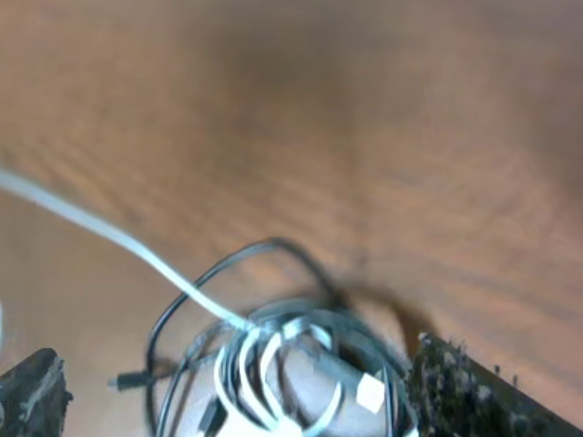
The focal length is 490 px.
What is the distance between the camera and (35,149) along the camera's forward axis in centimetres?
40.8

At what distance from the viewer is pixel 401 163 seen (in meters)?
0.299

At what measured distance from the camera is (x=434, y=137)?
29.6 centimetres

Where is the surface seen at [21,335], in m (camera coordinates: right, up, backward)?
(-0.220, -0.096, -0.373)

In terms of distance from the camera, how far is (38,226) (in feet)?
1.277

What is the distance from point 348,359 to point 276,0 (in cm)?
25.0

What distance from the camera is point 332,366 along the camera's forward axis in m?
0.289

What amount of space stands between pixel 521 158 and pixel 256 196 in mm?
154

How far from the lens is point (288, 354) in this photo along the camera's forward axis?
0.981 feet

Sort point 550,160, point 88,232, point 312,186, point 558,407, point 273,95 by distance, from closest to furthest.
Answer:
1. point 558,407
2. point 550,160
3. point 312,186
4. point 273,95
5. point 88,232

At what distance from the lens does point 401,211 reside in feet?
0.964

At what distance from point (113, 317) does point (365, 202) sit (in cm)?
19.8

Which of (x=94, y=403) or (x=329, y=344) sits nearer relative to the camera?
(x=329, y=344)

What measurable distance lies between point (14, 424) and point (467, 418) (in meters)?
0.067

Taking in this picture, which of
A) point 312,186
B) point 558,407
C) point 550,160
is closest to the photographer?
point 558,407

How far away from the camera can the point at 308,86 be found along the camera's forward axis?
1.083ft

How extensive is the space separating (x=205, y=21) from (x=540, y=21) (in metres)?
0.222

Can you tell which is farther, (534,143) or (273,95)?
(273,95)

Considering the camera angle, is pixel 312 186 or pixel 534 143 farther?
pixel 312 186

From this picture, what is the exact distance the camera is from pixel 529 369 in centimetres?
25.8

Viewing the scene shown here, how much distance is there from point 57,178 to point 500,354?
345mm

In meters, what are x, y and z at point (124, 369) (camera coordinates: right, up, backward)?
(-0.119, -0.108, -0.335)

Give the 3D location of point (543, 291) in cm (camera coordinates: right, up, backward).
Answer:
(12.5, -3.7, -26.4)
